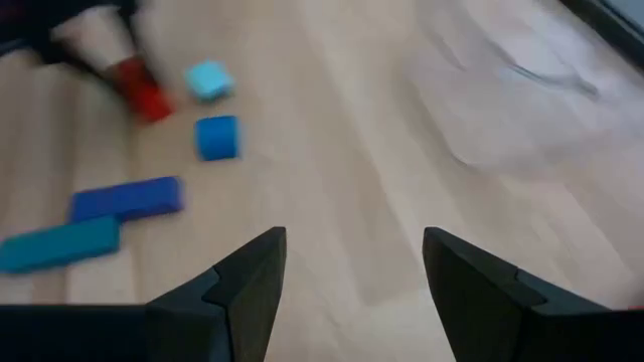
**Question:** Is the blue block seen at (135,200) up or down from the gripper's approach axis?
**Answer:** Down.

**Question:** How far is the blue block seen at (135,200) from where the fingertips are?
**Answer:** About 0.200 metres.

